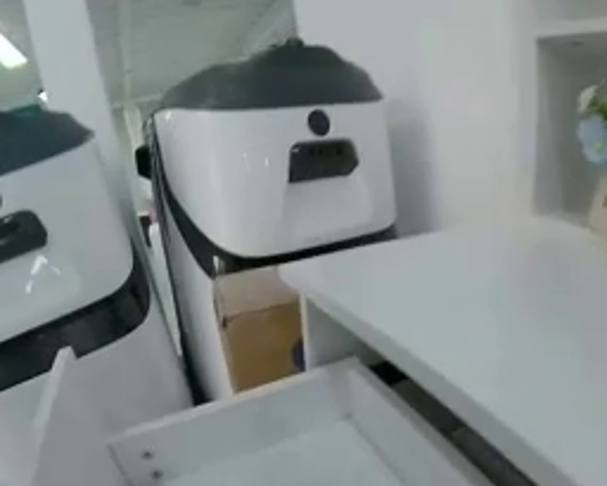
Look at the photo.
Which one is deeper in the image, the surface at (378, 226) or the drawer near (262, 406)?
The surface at (378, 226)
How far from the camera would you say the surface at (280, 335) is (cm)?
50.5 centimetres
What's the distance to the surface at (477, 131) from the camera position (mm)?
818 millimetres
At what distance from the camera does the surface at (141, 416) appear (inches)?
28.0 inches
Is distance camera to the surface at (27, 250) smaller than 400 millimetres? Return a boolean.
False
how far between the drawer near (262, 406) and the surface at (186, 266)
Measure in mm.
552 millimetres
